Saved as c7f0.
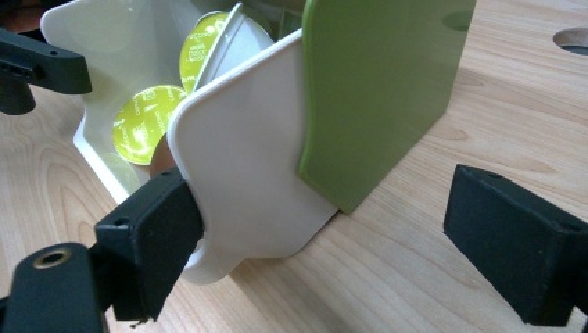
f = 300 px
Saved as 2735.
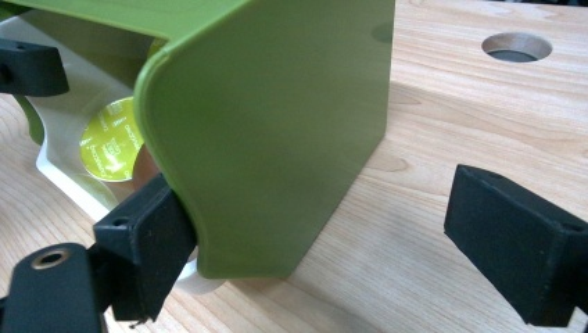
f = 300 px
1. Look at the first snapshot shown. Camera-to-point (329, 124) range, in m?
~0.118 meters
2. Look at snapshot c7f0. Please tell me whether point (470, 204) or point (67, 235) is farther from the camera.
point (67, 235)
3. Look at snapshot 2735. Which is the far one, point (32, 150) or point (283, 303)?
point (32, 150)
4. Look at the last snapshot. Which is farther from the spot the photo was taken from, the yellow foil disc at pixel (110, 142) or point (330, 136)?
the yellow foil disc at pixel (110, 142)
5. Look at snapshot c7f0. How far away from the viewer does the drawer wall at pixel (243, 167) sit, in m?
~0.089 meters
